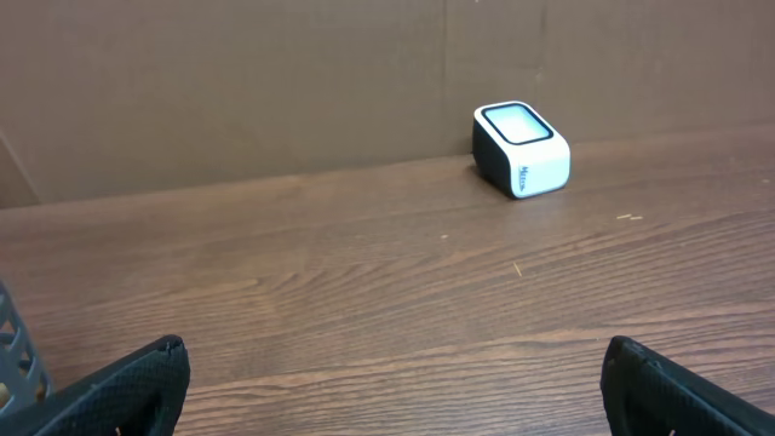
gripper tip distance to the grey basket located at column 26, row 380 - 26.2 cm.
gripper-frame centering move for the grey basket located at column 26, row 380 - Left: 21.5 cm and down: 11.6 cm.
